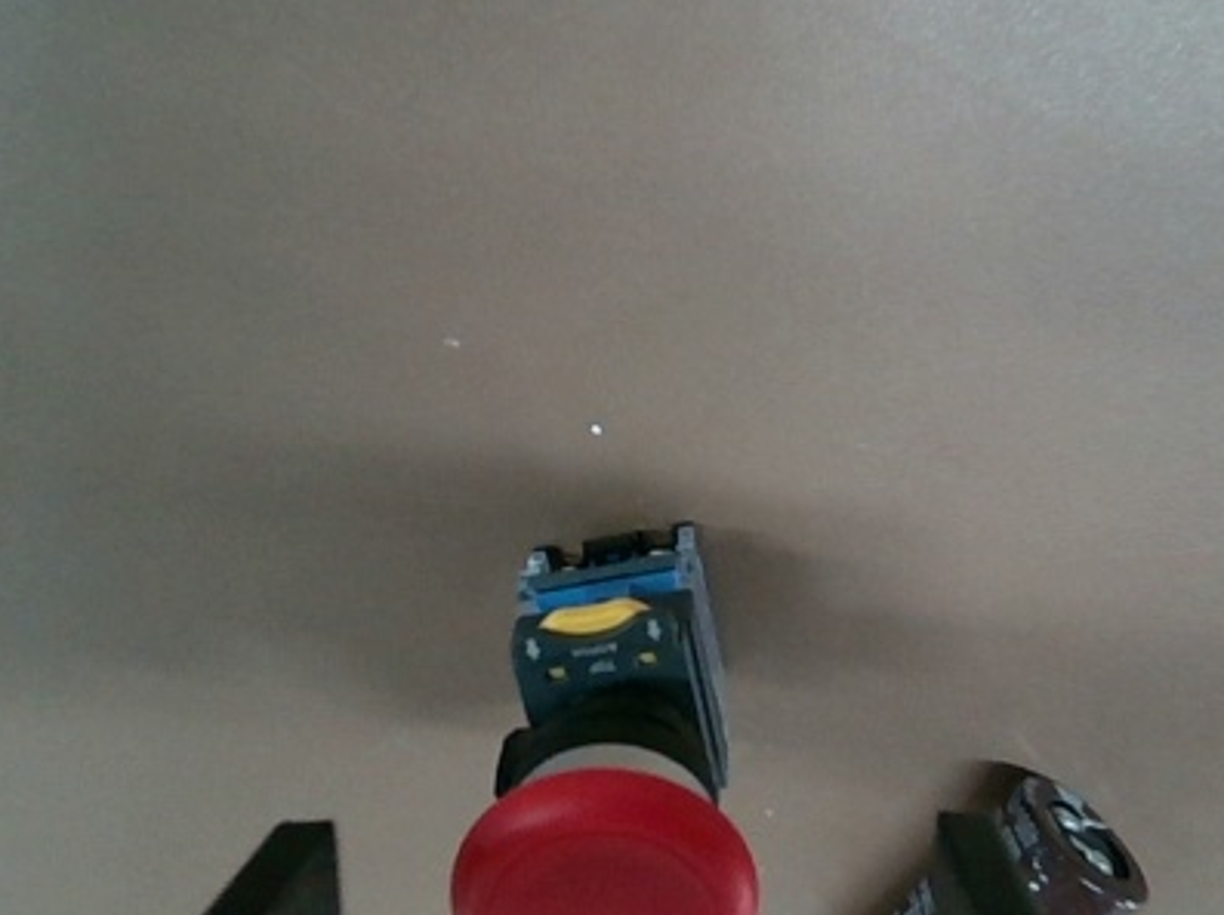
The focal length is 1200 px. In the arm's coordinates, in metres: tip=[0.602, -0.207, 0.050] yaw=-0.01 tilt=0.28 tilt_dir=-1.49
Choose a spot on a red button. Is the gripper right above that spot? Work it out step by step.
Red button: at (602, 891)
Spot straight below the gripper: (640, 859)
Offset right in the picture ≈ -0.003 m
Offset up in the picture ≈ 0.010 m (measured parallel to the ground, though from here the point appears below the landing spot)
Picture right, in the arm's axes = (cos(yaw), sin(yaw)) = (cos(-0.01), sin(-0.01)) = (1.000, -0.010)
Picture up, in the arm's axes = (-sin(yaw), cos(yaw)) = (0.010, 1.000)
Move = offset right × picture right + offset up × picture up = -0.003 × (1.000, -0.010) + 0.010 × (0.010, 1.000) = (-0.003, 0.010) m
New position = tip + move = (0.602, -0.207) + (-0.003, 0.010) = (0.599, -0.197) m
Length of the move = √((-0.003)² + 0.010²) = 0.010 m
Lined up (within 0.02 m)? 0.010 < 0.02, so yes
